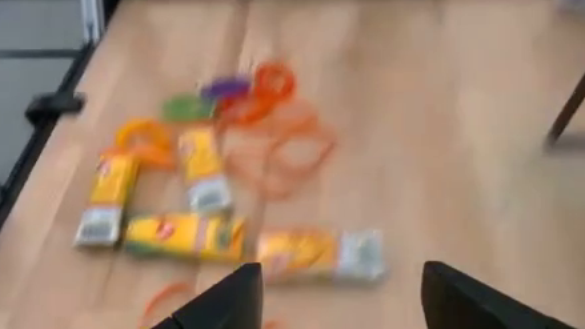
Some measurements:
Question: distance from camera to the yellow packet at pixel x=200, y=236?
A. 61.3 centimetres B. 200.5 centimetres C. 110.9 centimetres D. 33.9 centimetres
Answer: D

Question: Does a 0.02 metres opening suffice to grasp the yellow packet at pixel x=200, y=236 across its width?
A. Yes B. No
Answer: B

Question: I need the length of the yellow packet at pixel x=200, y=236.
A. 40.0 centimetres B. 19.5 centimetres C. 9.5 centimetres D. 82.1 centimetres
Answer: C

